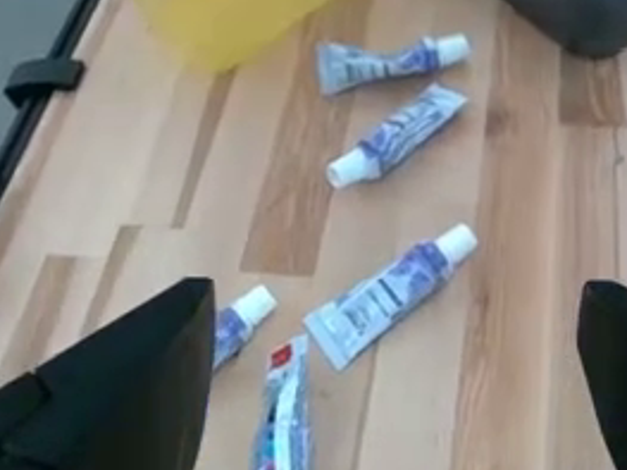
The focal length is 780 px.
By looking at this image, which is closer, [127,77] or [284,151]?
[284,151]

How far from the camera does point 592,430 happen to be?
0.371 m

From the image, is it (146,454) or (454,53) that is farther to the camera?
(454,53)

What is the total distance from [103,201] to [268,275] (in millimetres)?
134

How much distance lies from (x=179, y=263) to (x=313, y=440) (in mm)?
139

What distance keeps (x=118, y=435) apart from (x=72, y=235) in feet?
1.483

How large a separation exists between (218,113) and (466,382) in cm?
25.3

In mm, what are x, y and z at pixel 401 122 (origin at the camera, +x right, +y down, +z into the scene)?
(54, -68, 468)

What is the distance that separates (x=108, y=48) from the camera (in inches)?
23.31

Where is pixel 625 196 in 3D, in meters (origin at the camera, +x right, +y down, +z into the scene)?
(0.175, -0.022, 0.431)

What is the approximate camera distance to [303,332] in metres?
0.430

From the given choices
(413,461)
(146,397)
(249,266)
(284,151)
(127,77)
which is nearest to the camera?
(146,397)

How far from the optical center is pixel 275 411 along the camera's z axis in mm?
387

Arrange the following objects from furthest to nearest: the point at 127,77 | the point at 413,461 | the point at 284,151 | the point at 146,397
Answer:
the point at 127,77, the point at 284,151, the point at 413,461, the point at 146,397

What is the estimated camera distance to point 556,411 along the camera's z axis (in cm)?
37.9

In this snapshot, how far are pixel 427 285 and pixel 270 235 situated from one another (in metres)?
0.106

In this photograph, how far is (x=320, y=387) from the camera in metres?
0.412

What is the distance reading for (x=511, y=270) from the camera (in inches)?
16.67

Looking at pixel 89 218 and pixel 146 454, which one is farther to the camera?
pixel 89 218

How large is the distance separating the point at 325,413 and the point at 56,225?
226 millimetres

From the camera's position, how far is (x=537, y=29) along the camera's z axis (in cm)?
50.9

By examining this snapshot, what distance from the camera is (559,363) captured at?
39.1 centimetres

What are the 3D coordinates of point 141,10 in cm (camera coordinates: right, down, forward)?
(-12.6, -16.5, 56.1)
